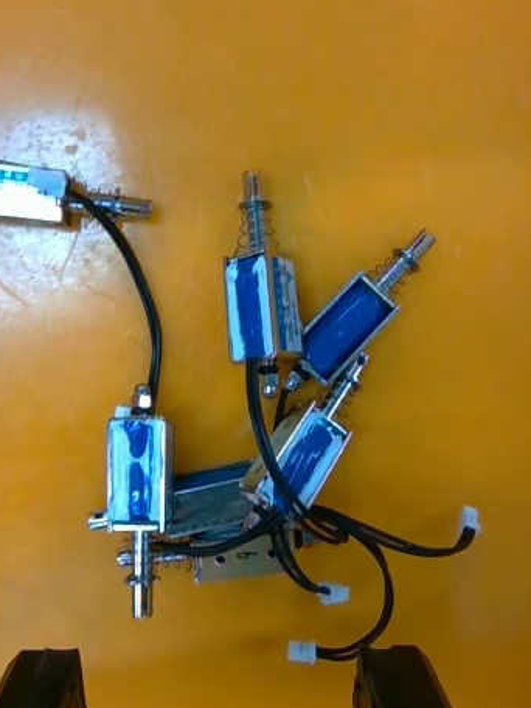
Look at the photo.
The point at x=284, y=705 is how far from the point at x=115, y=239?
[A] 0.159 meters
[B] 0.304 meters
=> A
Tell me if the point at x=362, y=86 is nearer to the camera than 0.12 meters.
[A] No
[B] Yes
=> A
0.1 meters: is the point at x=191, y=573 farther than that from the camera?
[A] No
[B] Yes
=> B
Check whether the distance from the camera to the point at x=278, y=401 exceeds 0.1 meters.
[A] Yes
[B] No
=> A
